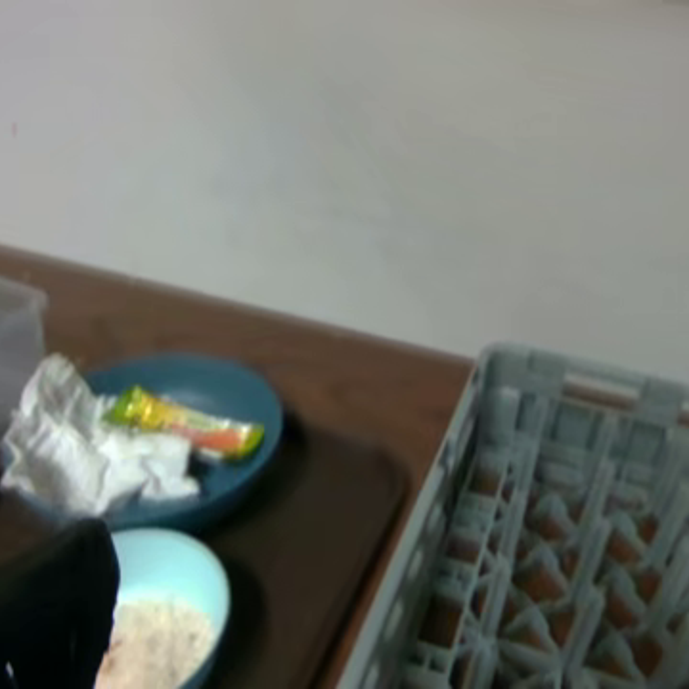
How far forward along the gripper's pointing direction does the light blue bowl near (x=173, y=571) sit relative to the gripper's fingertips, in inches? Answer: 8.9
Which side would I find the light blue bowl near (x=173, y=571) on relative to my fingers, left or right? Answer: left
